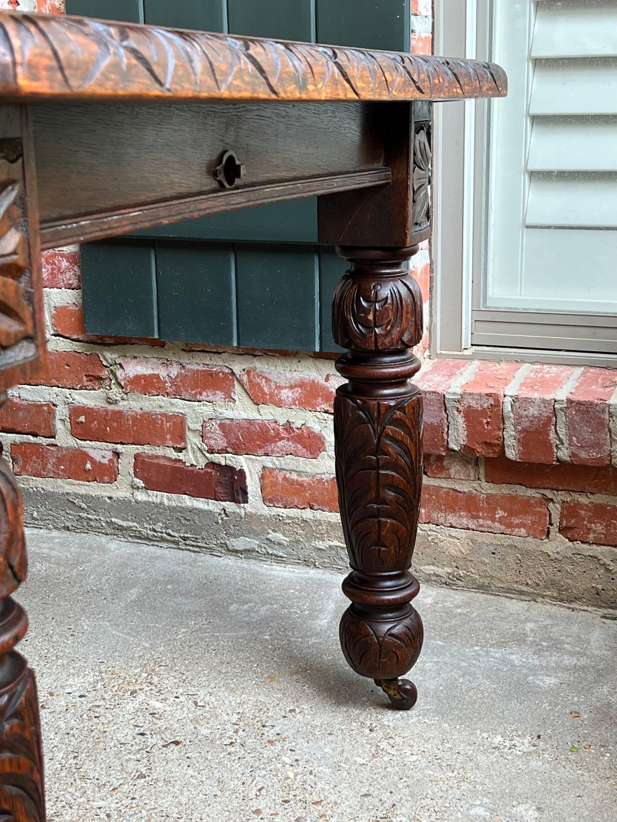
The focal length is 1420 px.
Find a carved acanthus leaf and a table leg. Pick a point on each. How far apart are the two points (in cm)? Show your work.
Carved acanthus leaf: at (378, 478), depth ≈ 172.4 cm
Table leg: at (378, 462), depth ≈ 171.9 cm
Difference across the image ≈ 1.9 cm
Depth difference = 172.4 - 171.9 = 0.5 cm
Total distance = √(difference across the image² + depth difference²) = √(1.9² + 0.5²) = 2.0 cm
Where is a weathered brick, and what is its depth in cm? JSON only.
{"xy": [484, 511], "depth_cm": 207.0}
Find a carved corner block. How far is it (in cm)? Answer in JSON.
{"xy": [421, 171], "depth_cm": 166.8}
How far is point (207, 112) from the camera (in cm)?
131.5
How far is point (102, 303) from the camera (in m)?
2.178
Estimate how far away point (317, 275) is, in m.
2.029
